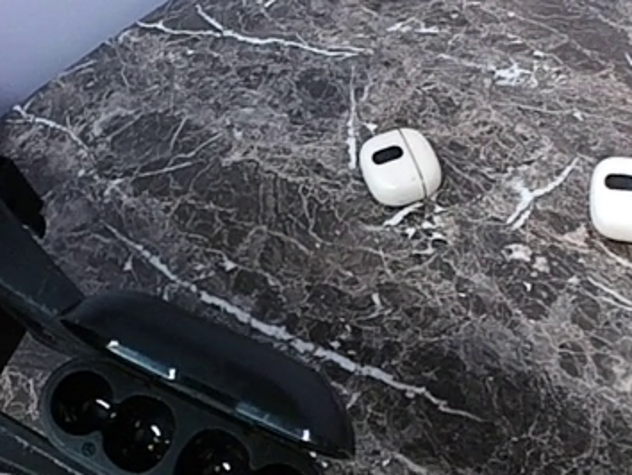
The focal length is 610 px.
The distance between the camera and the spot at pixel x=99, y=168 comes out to 45.9 cm.
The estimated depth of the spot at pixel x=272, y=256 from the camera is 36.2 cm.
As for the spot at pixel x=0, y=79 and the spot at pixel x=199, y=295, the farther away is the spot at pixel x=0, y=79.
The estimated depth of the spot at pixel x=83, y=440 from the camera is 11.6 cm.
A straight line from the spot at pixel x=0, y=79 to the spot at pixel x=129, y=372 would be 59.7 cm long.
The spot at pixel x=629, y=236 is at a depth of 30.0 cm.
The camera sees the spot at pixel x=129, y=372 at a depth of 12.3 cm.
